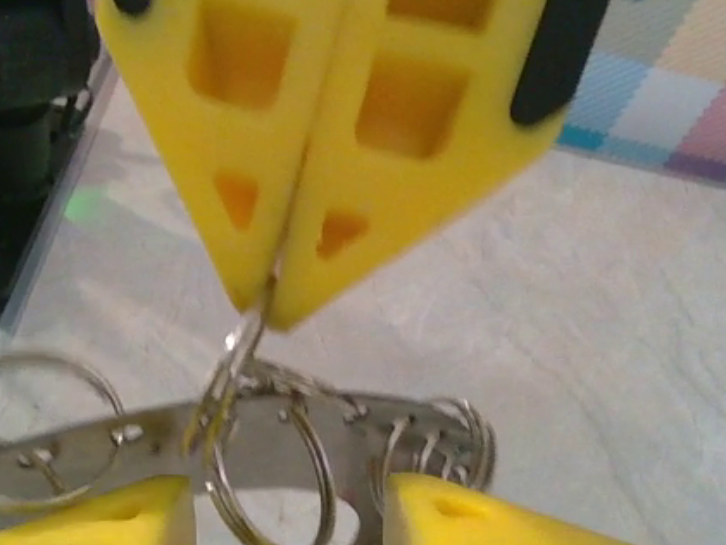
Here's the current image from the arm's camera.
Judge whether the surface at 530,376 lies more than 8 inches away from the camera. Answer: Yes.
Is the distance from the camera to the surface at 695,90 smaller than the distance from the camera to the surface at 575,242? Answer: No.
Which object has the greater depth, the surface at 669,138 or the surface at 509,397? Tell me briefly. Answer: The surface at 669,138, by depth.
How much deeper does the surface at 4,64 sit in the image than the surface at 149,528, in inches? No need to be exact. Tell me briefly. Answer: By about 10 inches.
